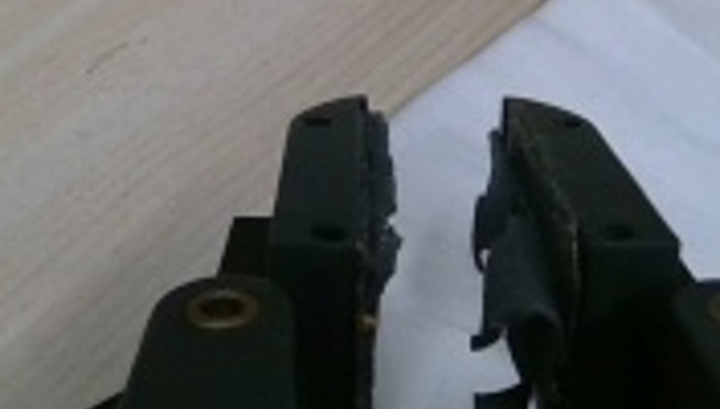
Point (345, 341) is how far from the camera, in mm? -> 82 millimetres
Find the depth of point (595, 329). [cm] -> 7.8 centimetres
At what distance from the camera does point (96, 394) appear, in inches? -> 5.3 inches
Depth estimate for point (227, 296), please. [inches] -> 3.0 inches
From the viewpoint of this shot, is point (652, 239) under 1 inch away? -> no
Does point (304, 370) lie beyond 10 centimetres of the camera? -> no
